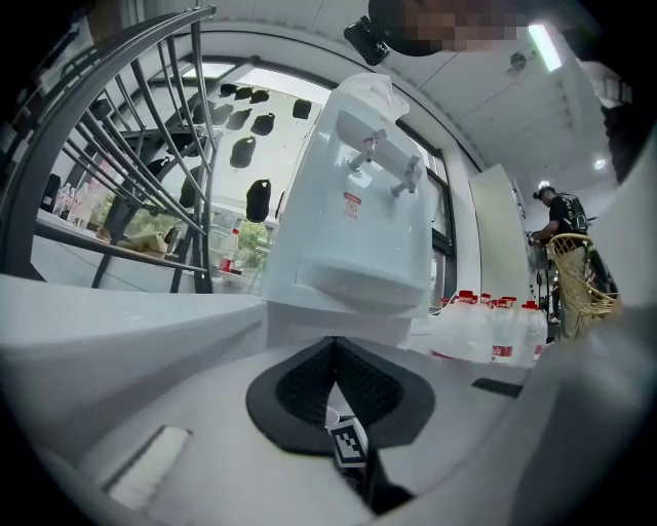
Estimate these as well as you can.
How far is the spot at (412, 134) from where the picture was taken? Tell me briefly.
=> Depth: 147.6cm.
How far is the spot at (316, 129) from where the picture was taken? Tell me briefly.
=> Depth: 18.7cm.
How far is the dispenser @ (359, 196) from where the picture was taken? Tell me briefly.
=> Depth: 24.8cm.
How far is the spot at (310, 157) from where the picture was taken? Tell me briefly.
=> Depth: 17.7cm.
